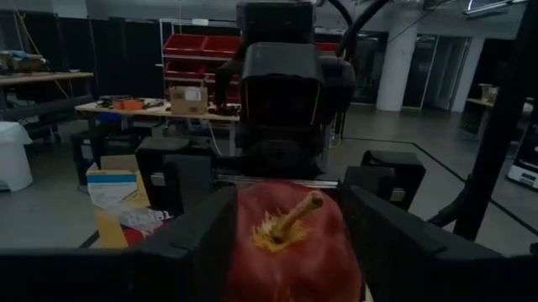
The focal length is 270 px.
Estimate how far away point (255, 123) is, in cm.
17.5
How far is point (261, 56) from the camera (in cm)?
16.4
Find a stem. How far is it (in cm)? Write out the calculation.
Location: (313, 201)
Edge pixels: (273, 238), (320, 193)
Apparent span = √((320 − 273)² + (238 − 193)²) = 65 px
True span ≈ 2.7 cm
Distance = focal length × true span ÷ apparent span = 270 × 2.7 ÷ 65 = 11.2 cm
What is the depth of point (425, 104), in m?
5.98
